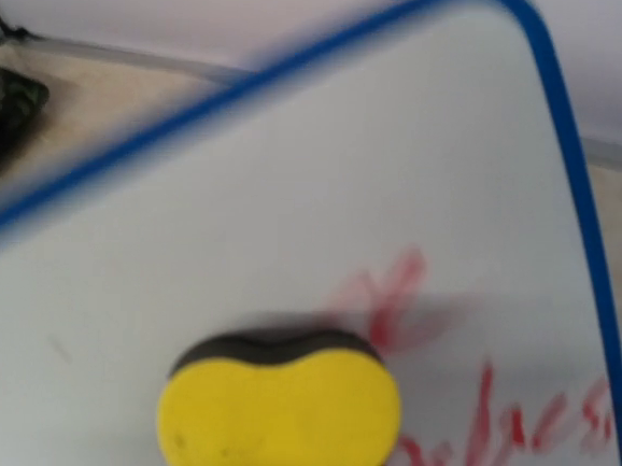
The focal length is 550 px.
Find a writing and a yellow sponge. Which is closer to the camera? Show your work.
Writing: pixel (493, 423), depth ≈ 11.3 cm
Yellow sponge: pixel (278, 407), depth ≈ 7.4 cm
Comparison: 7.4 < 11.3
Closer to the camera: yellow sponge
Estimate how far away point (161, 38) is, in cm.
49.5
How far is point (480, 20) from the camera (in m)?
0.094
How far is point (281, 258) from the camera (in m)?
0.095
